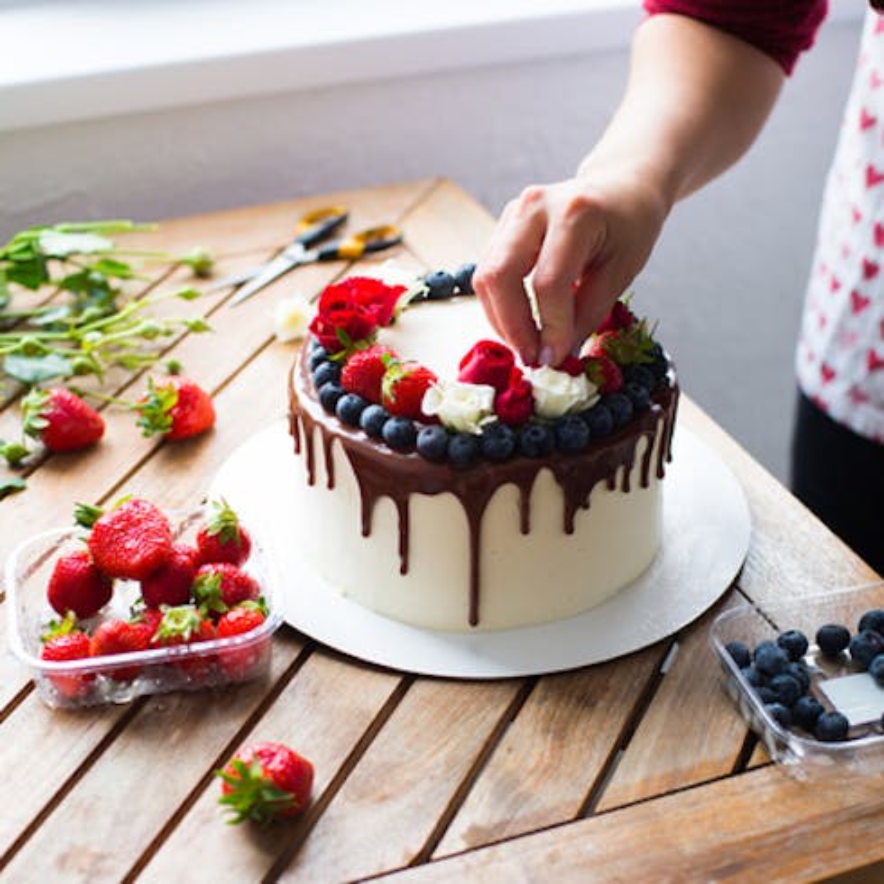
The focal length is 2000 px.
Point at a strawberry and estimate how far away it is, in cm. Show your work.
Position in the image: (266, 783)
Edge pixels: (219, 800), (313, 771)
Size in the image = sqrt((313 - 219)^2 + (800 - 771)^2) = 98 px
True size ≈ 4.5 cm
Distance from the camera = focal length * true size / size in the image = 2000 * 4.5 / 98 = 91.8 cm
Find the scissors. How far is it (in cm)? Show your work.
Position in the image: (311, 249)
Edge pixels: (206, 289), (392, 224)
Size in the image = sqrt((392 - 206)^2 + (289 - 224)^2) = 197 px
True size ≈ 13.8 cm
Distance from the camera = focal length * true size / size in the image = 2000 * 13.8 / 197 = 140.1 cm
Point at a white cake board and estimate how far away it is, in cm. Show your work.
Position in the image: (507, 650)
Edge pixels: (273, 570), (731, 578)
Size in the image = sqrt((731 - 273)^2 + (578 - 570)^2) = 458 px
True size ≈ 24.2 cm
Distance from the camera = focal length * true size / size in the image = 2000 * 24.2 / 458 = 105.7 cm
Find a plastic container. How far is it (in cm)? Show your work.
Position in the image: (136, 663)
Edge pixels: (9, 616), (269, 652)
Size in the image = sqrt((269 - 9)^2 + (652 - 616)^2) = 262 px
True size ≈ 12.9 cm
Distance from the camera = focal length * true size / size in the image = 2000 * 12.9 / 262 = 98.5 cm
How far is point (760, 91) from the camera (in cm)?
118.5
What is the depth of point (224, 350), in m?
1.282
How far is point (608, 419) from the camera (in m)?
1.003
